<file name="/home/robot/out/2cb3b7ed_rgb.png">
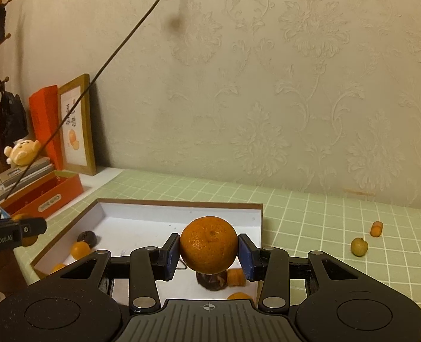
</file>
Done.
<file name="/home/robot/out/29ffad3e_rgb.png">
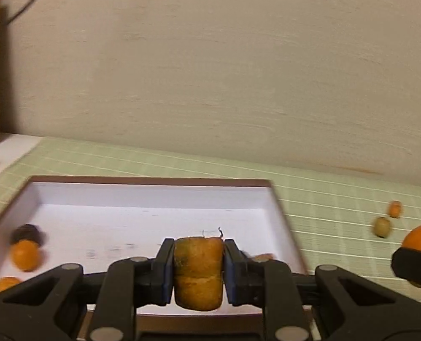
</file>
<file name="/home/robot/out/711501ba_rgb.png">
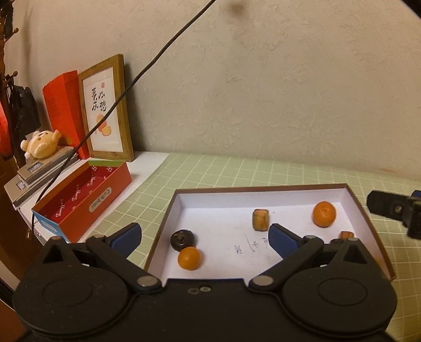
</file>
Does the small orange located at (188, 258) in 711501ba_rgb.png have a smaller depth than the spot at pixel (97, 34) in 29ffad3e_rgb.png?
Yes.
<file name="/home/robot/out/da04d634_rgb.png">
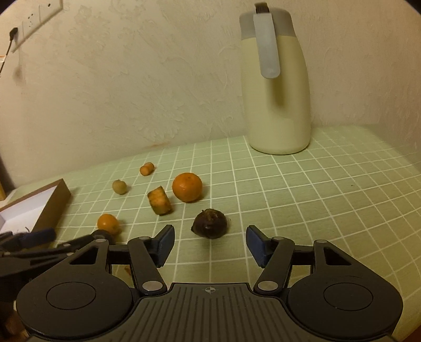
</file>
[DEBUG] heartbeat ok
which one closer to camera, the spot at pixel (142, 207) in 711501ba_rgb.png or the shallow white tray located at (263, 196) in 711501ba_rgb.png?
The shallow white tray located at (263, 196) in 711501ba_rgb.png.
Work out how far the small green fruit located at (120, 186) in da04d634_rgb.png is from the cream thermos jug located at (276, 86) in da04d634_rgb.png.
12.2 in.
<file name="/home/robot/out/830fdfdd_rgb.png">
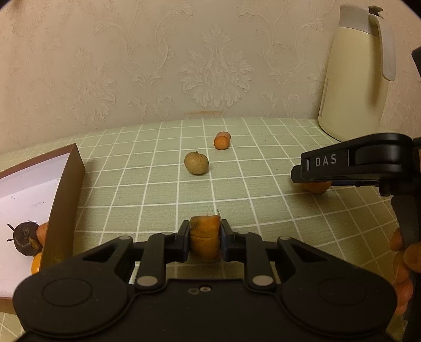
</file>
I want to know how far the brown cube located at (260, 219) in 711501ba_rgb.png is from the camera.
11.3 in.
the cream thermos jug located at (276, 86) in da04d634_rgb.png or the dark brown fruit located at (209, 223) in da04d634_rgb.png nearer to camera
The dark brown fruit.
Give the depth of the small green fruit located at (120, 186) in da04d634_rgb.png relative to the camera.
12.7 in.
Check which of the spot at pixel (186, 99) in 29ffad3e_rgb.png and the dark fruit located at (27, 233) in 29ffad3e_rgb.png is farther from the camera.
The spot at pixel (186, 99) in 29ffad3e_rgb.png.
